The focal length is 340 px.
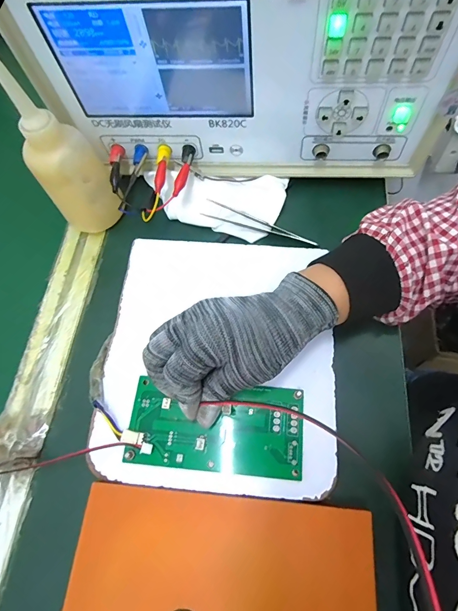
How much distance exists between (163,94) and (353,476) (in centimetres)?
35.6

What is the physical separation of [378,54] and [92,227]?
0.298 metres

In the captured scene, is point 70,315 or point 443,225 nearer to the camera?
point 443,225

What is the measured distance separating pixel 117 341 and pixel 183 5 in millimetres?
261

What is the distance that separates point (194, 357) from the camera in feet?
0.739

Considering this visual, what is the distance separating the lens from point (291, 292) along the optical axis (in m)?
0.256

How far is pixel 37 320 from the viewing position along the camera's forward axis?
336 millimetres

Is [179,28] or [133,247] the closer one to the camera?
[179,28]

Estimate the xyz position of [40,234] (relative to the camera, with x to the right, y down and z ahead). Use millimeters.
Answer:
(-281, -107, 518)

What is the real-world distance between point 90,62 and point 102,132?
0.067m

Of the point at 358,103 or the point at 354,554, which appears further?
the point at 358,103

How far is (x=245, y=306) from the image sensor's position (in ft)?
0.784

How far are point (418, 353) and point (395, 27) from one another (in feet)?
2.161

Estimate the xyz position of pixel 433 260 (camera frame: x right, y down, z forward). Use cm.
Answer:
(15.9, -3.5, 25.4)

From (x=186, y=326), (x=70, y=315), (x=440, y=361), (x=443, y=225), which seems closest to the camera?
(x=186, y=326)

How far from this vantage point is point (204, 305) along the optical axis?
0.779ft

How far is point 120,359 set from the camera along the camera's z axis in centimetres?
30.2

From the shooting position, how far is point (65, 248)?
36.5 cm

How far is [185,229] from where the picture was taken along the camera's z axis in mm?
356

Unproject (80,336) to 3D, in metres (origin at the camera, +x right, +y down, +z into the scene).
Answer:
(-0.139, 0.029, 0.327)

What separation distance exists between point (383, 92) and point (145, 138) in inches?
8.78

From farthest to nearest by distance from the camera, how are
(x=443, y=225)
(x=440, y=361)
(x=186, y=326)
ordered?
1. (x=440, y=361)
2. (x=443, y=225)
3. (x=186, y=326)

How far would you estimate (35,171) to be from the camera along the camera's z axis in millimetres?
299
